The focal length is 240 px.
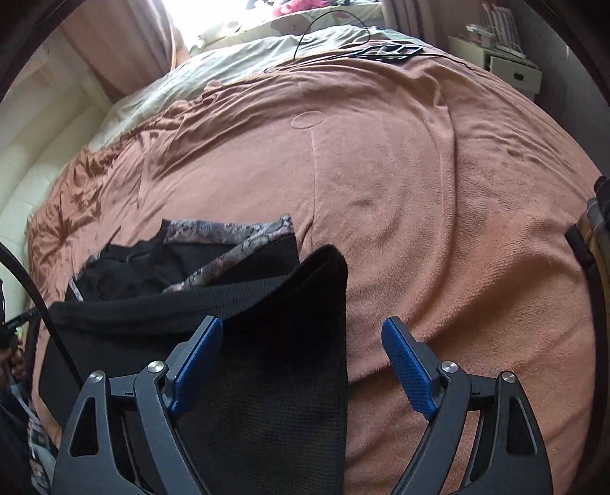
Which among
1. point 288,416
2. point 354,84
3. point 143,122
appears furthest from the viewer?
point 143,122

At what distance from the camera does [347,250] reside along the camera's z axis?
0.744 feet

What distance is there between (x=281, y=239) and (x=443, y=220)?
0.517 ft

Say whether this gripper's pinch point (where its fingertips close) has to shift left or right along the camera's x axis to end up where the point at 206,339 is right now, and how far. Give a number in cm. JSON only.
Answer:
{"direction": "left", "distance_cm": 4.4}

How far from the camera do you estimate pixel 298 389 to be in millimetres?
162

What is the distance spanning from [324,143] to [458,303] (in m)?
0.246

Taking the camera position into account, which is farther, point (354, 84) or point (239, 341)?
point (354, 84)

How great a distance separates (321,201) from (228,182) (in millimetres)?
151

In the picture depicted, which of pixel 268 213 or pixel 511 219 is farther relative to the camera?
pixel 268 213

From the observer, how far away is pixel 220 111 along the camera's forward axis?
1.279 ft

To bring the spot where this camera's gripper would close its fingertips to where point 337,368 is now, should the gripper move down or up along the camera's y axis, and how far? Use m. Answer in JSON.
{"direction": "down", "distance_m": 0.043}

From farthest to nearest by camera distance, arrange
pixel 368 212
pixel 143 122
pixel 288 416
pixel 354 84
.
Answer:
pixel 143 122, pixel 354 84, pixel 368 212, pixel 288 416

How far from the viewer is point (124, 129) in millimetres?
726

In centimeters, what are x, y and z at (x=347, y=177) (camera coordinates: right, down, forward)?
(4.8, -9.2, 25.9)

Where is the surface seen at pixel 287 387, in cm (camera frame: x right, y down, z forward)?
(-1.3, 9.6, 16.5)

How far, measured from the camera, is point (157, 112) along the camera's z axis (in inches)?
26.49

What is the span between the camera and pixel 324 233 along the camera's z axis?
0.792 feet

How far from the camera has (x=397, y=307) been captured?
0.618ft

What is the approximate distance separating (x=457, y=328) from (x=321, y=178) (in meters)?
0.213

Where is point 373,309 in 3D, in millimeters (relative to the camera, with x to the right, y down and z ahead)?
(57, 41, 194)

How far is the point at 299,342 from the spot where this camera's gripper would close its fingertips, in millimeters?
57

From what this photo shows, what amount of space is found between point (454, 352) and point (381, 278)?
0.091 metres

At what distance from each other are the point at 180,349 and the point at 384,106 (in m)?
0.372

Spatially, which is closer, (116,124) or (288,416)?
(288,416)

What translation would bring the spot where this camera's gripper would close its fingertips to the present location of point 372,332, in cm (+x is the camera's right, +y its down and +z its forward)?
(5.3, 2.1, 5.3)

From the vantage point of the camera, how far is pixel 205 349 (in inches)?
3.71

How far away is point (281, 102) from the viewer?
350 mm
